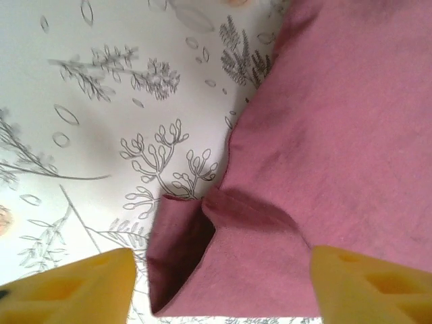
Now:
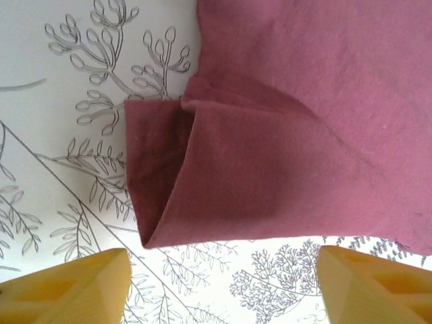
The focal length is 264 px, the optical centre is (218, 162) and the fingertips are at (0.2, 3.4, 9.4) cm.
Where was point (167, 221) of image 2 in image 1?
[176, 301]
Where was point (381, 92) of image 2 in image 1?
[344, 211]
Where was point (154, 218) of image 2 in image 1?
[163, 289]
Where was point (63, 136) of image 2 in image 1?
[110, 216]
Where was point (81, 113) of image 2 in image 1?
[128, 201]
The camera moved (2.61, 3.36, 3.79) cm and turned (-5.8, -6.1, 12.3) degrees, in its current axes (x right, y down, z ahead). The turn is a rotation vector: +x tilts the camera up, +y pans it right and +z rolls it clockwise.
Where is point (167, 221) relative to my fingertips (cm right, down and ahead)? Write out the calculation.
In image 1: (176, 301)
Lens distortion: small
Without the rotation = (176, 301) rotated by (5.8, 6.1, -12.3) degrees = (232, 270)
Parallax in x = 232 - 167 = 65 px
Pixels from centre = 232 - 218 = 14 px
Depth = (focal length * move right - pixels from centre * move ahead) / parallax = (264 * 2.61 - 14 * 3.79) / 65 = (689.04 - 53.06) / 65 = 635.98 / 65 = 9.8 cm
Right of the camera = (x - centre x) * depth / focal length = (167 - 218) * 9.8 / 264 = -1.9 cm
Down from the camera = (y - centre y) * depth / focal length = (221 - 162) * 9.8 / 264 = 2.2 cm
Offset = (right, down, depth) - fingertips = (-1.9, 2.2, 9.8) - (0.2, 3.4, 9.4) = (-2.1, -1.2, 0.4) cm
Between the fingers? maybe
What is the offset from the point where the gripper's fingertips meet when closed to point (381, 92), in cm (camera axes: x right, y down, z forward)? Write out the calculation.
In image 1: (344, 211)
Lens distortion: small
Without the rotation = (344, 211) rotated by (5.8, 6.1, -12.3) degrees = (384, 154)
Parallax in y = 154 - 92 = 62 px
Pixels from centre = 154 - 162 = -8 px
Depth = (focal length * move down - pixels from centre * move ahead) / parallax = (264 * 3.36 - (-8) * 3.79) / 62 = (887.04 - (-30.32)) / 62 = 917.36 / 62 = 14.8 cm
Right of the camera = (x - centre x) * depth / focal length = (381 - 218) * 14.8 / 264 = 9.1 cm
Down from the camera = (y - centre y) * depth / focal length = (92 - 162) * 14.8 / 264 = -3.9 cm
Offset = (right, down, depth) - fingertips = (9.1, -3.9, 14.8) - (0.2, 3.4, 9.4) = (8.9, -7.3, 5.4) cm
Between the fingers? no
